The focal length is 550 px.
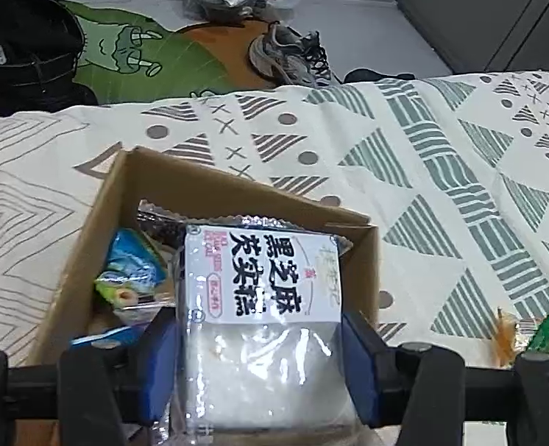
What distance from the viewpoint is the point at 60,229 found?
35.1 cm

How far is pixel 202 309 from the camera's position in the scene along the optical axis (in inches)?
5.44

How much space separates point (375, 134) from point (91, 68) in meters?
0.79

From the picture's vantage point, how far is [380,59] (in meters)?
1.49

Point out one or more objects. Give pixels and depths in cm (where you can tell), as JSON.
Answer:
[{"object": "black-lettered label", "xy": [261, 311], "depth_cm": 14.1}, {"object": "open brown cardboard box", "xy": [129, 201]}, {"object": "patterned cream-and-green bedspread", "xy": [452, 171], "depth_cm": 52.1}, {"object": "blue packet", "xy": [132, 260], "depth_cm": 32.1}]

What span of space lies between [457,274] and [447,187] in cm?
10.1

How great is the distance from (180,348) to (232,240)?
0.108 feet

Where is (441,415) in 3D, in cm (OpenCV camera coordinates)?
(2.6, 3.0, 7.8)

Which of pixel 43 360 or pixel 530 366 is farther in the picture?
pixel 43 360

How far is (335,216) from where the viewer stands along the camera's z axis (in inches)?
12.49

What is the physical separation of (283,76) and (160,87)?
0.27 meters

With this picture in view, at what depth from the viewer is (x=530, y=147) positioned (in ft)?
1.93

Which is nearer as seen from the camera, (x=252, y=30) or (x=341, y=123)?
(x=341, y=123)

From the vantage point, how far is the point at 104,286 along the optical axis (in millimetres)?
300

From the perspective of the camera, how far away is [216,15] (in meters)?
1.29

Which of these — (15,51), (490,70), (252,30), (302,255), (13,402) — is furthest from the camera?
(490,70)

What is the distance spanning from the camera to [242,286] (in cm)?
14.3

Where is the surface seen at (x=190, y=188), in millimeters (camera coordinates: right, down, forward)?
(-48, -20, 310)
